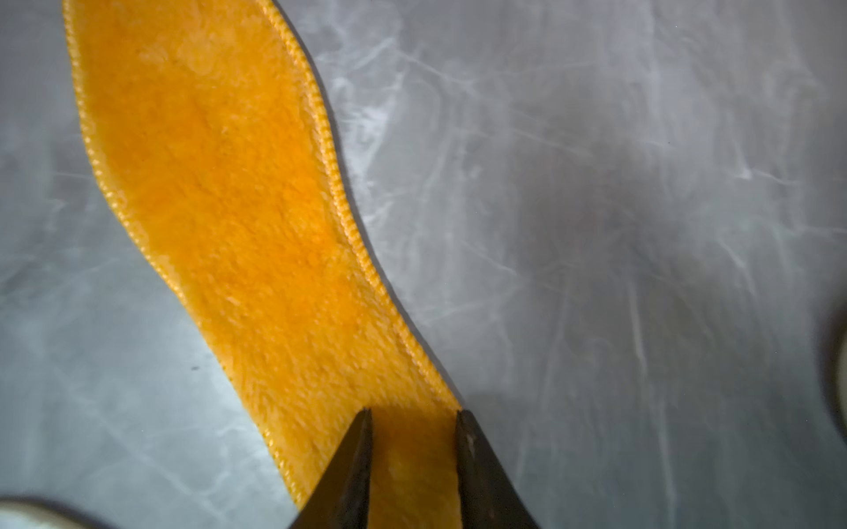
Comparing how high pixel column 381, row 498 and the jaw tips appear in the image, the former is lower.
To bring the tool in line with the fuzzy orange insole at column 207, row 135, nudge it left.
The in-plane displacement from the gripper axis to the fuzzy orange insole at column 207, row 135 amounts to 7.4cm left and 7.8cm up.
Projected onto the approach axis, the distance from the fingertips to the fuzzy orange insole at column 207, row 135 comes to 4.8cm.
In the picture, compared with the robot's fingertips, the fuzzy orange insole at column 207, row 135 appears higher.
